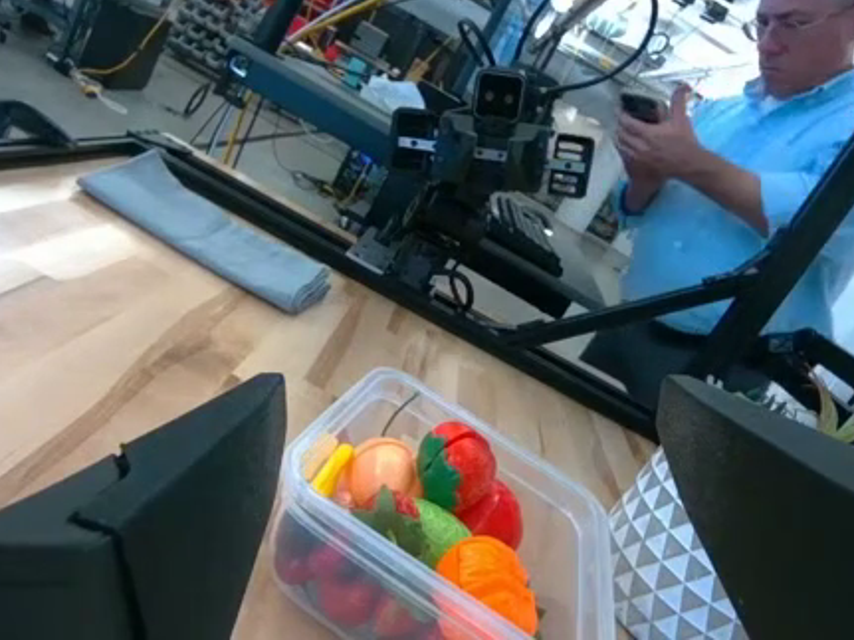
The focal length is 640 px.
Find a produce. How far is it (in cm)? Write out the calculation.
Position in the image: (454, 454)
Endpoints: (424, 437), (483, 496)
Size in pixels = √((483 - 424)² + (496 - 437)²) = 83 px
Physical size ≈ 4.5 cm
Distance = focal length × physical size / size in pixels = 640 × 4.5 / 83 = 34.7 cm
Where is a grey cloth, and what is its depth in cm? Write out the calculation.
Position in the image: (137, 187)
Endpoints: (114, 167), (315, 301)
Size in pixels = √((315 - 114)² + (301 - 167)²) = 242 px
Physical size ≈ 23.8 cm
Distance = focal length × physical size / size in pixels = 640 × 23.8 / 242 = 62.9 cm
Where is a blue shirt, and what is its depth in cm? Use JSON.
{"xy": [779, 137], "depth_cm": 95.5}
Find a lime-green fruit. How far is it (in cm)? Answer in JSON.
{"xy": [444, 530], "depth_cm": 32.5}
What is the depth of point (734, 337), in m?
0.779
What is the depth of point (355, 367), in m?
0.541
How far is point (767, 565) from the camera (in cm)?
7.9
